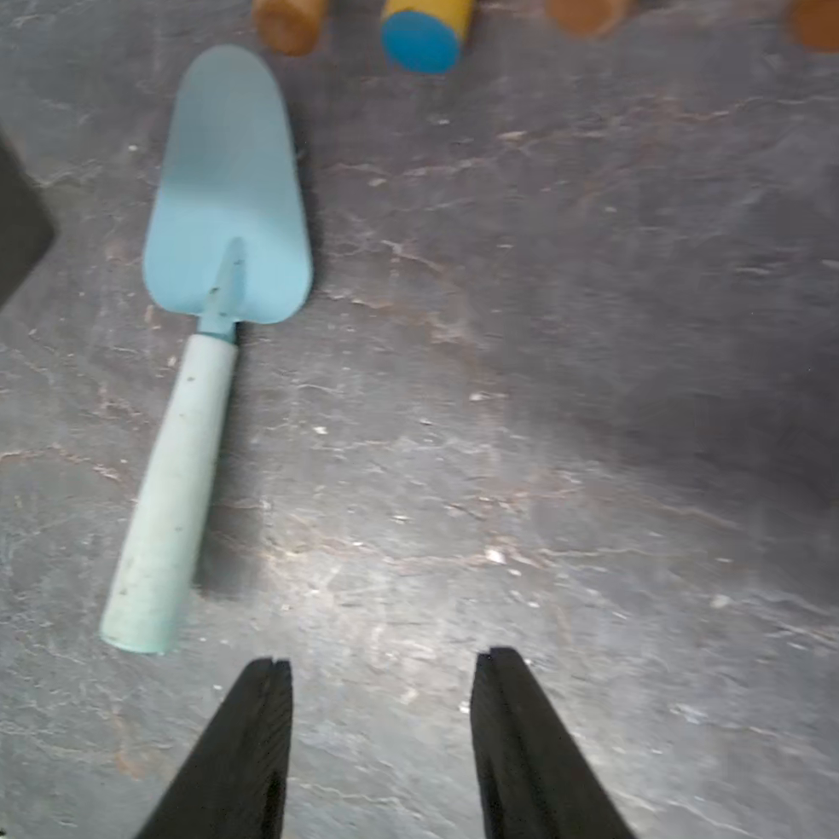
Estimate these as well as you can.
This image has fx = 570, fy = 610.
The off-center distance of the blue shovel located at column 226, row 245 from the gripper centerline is 0.06 metres to the left.
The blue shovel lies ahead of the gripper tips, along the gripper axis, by 0.15 metres.
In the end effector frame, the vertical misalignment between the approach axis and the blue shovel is 0.03 metres up.
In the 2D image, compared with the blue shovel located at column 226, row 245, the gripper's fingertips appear lower.
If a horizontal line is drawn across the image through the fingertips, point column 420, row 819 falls below it.
